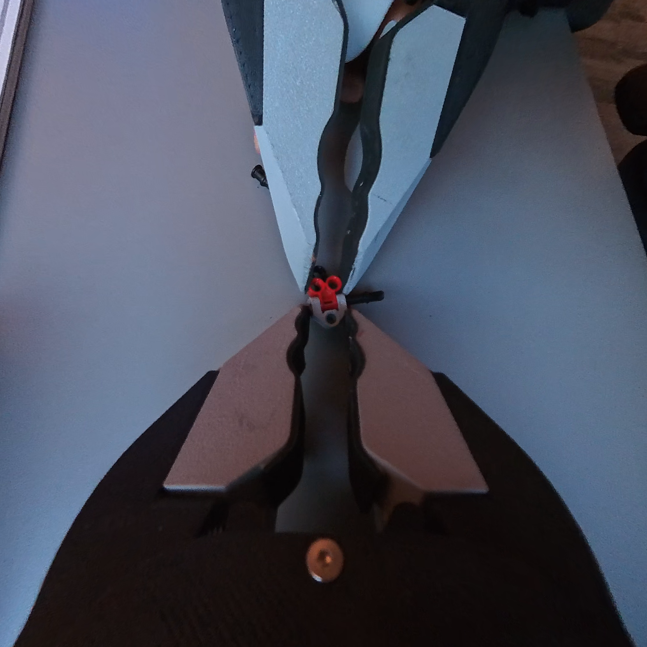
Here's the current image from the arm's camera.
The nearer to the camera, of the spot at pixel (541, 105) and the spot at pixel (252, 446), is the spot at pixel (252, 446).
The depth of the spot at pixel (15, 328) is 13.3 cm.
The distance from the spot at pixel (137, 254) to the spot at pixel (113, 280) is 1.6 cm.
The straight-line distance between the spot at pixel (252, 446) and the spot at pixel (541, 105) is 29.8 cm.
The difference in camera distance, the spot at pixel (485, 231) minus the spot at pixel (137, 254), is 3.9 cm.
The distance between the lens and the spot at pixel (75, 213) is 15.2 cm.
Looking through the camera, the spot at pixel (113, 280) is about 14.6 cm away.
